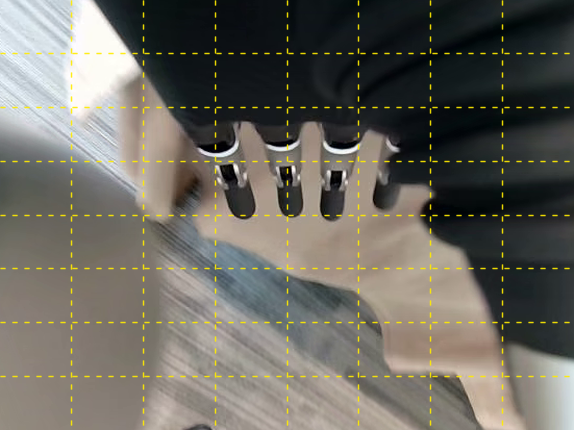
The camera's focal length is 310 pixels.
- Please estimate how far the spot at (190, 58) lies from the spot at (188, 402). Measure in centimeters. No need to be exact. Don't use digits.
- Sixty-five centimetres
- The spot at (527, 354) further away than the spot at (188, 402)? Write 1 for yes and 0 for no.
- 0
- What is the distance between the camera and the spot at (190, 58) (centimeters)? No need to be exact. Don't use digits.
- Seven centimetres
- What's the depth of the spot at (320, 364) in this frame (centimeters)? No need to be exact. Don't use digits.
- Sixty-six centimetres
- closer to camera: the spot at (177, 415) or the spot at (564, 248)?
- The spot at (564, 248)
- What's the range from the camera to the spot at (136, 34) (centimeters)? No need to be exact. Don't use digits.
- Seven centimetres
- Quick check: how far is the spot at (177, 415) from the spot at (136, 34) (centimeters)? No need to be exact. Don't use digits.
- Sixty-seven centimetres
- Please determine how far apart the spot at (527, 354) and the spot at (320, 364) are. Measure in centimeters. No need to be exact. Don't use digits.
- Sixty-four centimetres
